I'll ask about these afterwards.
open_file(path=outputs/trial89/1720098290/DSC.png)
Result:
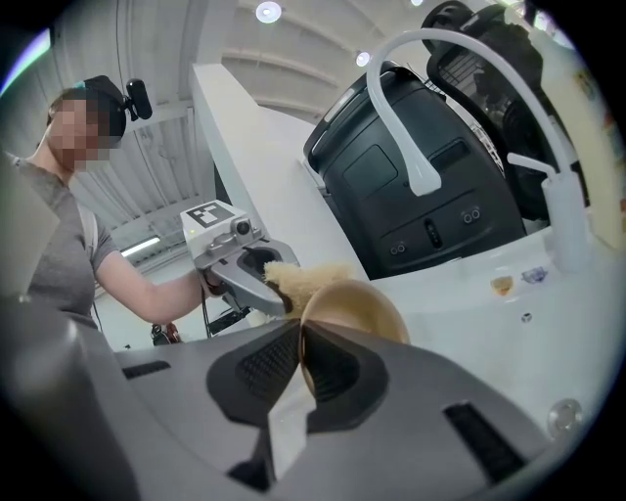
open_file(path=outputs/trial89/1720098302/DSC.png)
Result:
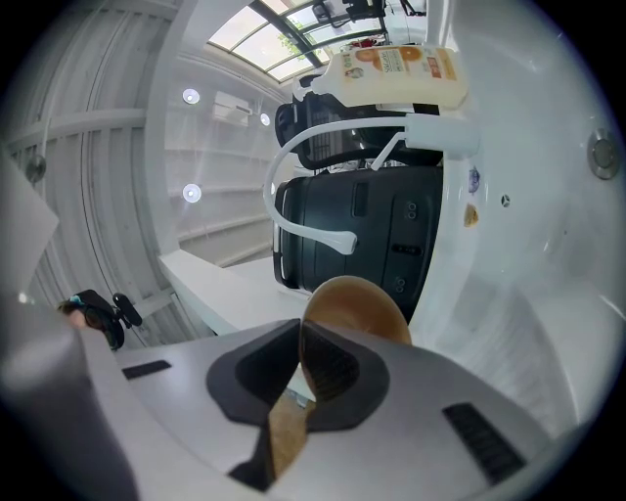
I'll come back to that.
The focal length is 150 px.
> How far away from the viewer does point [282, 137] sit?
~66.4cm
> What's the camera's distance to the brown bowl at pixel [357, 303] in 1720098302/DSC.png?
~13.8cm
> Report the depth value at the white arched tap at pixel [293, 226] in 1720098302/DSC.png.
~21.7cm
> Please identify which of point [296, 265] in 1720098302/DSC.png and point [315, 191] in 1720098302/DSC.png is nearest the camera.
point [315, 191] in 1720098302/DSC.png
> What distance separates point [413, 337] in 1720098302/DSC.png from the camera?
~29.4cm
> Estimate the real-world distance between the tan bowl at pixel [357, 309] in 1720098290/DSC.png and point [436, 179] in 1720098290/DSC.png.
~14.5cm
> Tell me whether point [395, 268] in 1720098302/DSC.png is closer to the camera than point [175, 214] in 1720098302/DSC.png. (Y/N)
Y
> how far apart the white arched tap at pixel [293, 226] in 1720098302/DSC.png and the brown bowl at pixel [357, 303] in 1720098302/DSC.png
~13.8cm
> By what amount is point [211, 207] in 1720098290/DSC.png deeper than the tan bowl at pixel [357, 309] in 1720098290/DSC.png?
~5.1cm
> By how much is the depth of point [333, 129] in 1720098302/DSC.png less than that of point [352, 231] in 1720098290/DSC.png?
33.2cm
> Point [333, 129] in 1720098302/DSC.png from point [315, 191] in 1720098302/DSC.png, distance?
~33.4cm
